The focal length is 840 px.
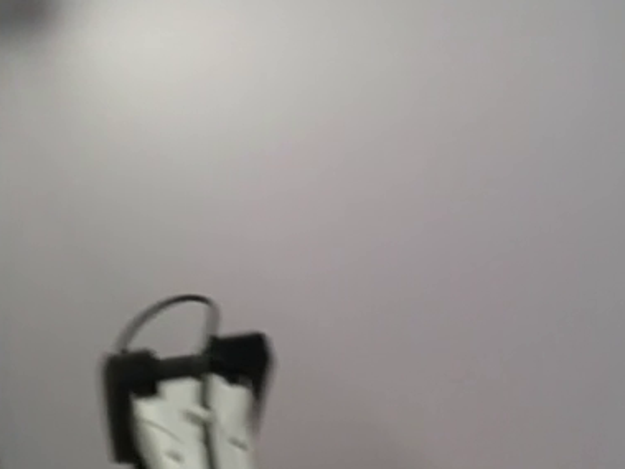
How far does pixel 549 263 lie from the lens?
2.573ft

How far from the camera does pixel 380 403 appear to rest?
0.786 metres

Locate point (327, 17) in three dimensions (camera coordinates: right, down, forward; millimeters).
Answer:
(14, -209, 801)

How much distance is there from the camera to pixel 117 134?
0.806 m

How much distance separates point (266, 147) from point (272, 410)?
0.818 feet

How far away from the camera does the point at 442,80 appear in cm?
79.4

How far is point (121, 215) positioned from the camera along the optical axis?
0.802 m

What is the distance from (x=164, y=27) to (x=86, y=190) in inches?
6.92

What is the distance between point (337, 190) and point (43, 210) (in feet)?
0.942

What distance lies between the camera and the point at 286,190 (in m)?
0.797

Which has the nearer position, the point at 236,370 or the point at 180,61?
the point at 236,370

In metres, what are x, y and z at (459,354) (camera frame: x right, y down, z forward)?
(0.139, 0.113, 0.785)

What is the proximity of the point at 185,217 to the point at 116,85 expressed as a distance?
0.147 metres

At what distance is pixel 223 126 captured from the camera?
802mm

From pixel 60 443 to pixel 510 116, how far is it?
0.541m

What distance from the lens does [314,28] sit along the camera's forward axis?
80.1cm

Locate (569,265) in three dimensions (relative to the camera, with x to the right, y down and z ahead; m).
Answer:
(0.246, 0.028, 0.784)

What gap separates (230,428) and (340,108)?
1.423 feet

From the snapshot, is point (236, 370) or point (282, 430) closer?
point (236, 370)

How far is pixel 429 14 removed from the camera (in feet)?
2.616
